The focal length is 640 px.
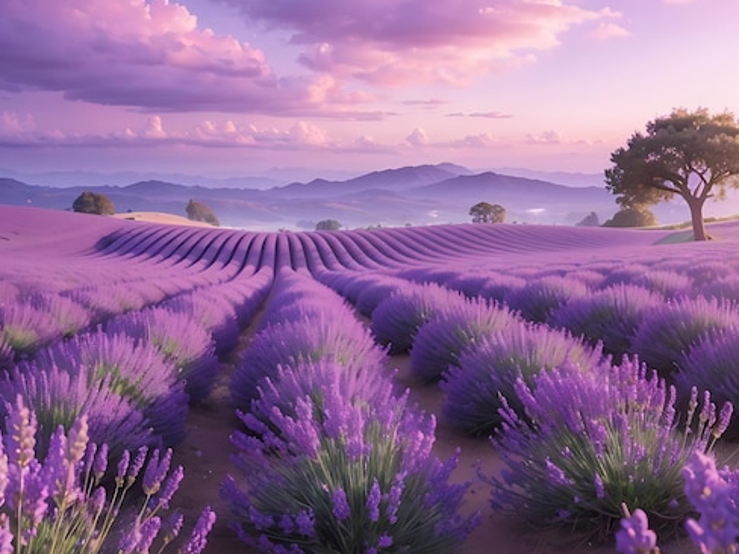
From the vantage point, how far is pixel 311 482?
8.77 ft

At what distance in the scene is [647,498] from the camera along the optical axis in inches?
105

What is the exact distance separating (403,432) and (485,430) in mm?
1403

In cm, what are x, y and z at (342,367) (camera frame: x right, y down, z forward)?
(-17, 58, 415)

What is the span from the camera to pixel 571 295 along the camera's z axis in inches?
315

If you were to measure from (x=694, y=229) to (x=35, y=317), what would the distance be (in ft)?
113

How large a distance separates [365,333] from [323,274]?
1787cm

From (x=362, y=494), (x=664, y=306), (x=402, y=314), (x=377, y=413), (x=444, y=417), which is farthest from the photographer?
(x=402, y=314)

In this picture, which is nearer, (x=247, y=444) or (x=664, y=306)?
(x=247, y=444)

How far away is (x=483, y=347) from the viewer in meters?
4.62

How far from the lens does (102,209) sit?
74.6m

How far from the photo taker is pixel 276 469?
112 inches

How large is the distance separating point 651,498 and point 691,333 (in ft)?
8.97

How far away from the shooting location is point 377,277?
1489cm

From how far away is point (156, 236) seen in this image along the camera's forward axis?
43539mm

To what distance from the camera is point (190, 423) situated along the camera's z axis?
477 centimetres

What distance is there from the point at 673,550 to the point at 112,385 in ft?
10.1

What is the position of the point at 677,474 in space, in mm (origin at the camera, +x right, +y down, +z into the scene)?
(1292, 830, 2740)

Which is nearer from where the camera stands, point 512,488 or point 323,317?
point 512,488

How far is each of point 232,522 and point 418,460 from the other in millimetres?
842

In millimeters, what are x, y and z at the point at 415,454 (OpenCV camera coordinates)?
(194, 752, 2731)

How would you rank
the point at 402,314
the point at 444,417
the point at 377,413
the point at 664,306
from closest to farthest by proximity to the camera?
1. the point at 377,413
2. the point at 444,417
3. the point at 664,306
4. the point at 402,314
